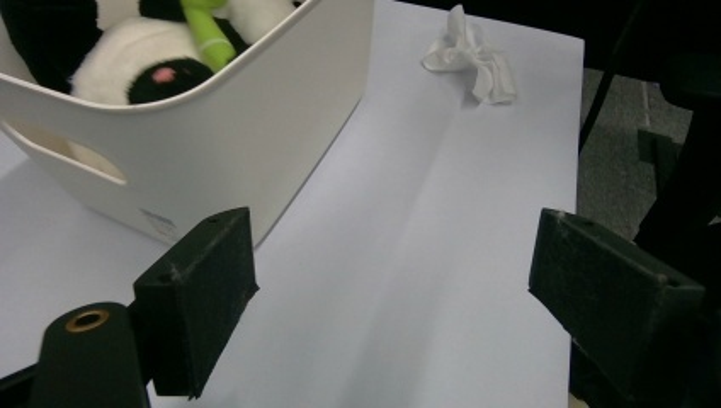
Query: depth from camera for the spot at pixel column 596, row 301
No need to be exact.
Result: 3 in
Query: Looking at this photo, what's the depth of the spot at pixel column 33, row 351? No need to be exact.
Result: 9 in
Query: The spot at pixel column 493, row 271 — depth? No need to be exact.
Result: 11 in
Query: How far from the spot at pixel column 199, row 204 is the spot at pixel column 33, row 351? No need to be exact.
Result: 6 in
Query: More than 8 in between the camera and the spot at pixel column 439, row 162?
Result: Yes
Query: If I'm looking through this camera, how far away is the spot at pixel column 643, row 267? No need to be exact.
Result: 3 in
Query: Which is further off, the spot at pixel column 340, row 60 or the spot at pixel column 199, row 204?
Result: The spot at pixel column 340, row 60
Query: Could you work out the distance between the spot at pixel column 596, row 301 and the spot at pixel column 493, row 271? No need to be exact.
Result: 8 in
